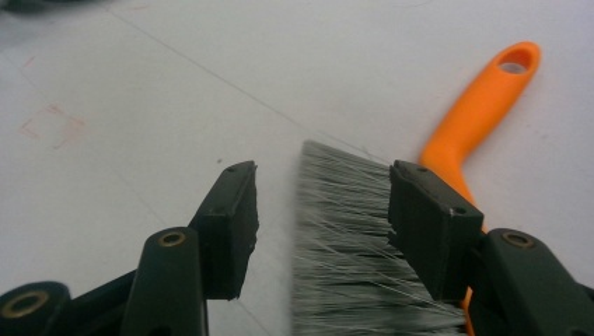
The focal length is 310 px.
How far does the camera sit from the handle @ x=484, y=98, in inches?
6.7
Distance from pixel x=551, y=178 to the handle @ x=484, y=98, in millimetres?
53
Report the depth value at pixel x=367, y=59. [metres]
0.208
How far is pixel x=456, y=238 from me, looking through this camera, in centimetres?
6.9
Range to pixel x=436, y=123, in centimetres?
17.4
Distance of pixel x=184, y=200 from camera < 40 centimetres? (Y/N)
Y.
